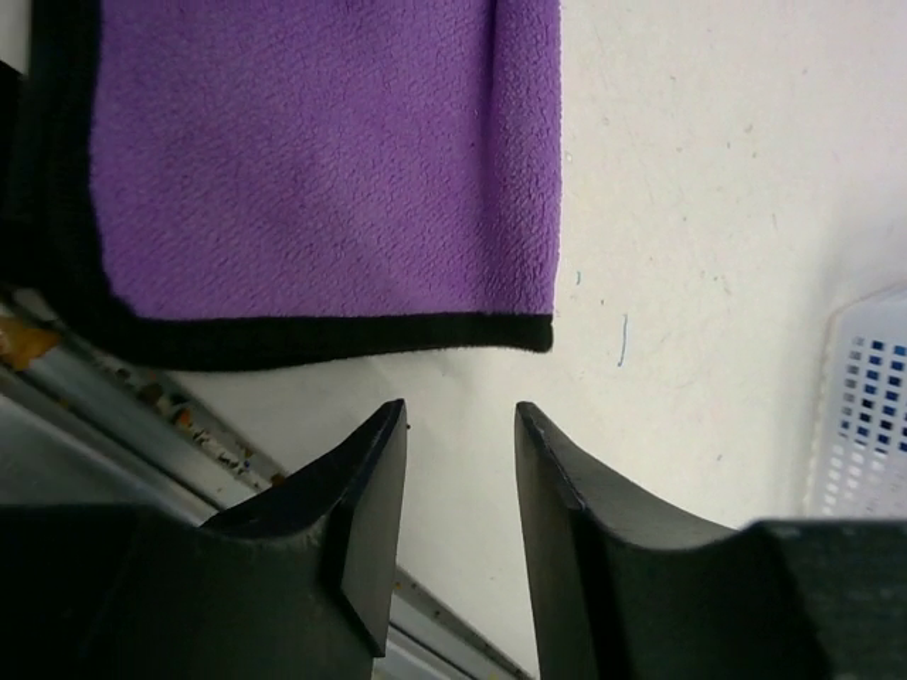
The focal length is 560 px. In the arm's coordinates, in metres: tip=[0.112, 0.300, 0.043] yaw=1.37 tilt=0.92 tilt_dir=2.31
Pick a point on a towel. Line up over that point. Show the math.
Towel: at (275, 183)
Spot straight below the gripper: (387, 387)
Gap right in the picture ≈ -0.040 m
Gap up in the picture ≈ 0.059 m
Picture right, in the arm's axes = (cos(yaw), sin(yaw)) = (cos(1.37), sin(1.37)) = (0.199, 0.980)
Picture up, in the arm's axes = (-sin(yaw), cos(yaw)) = (-0.980, 0.199)
Move = gap right × picture right + gap up × picture up = -0.040 × (0.199, 0.980) + 0.059 × (-0.980, 0.199) = (-0.066, -0.027) m
Target = tip + move = (0.112, 0.300) + (-0.066, -0.027) = (0.046, 0.273) m
Length of the move = √((-0.066)² + (-0.027)²) = 0.071 m
Lined up already (within 0.02 m)? 0.071 ≥ 0.02, so no
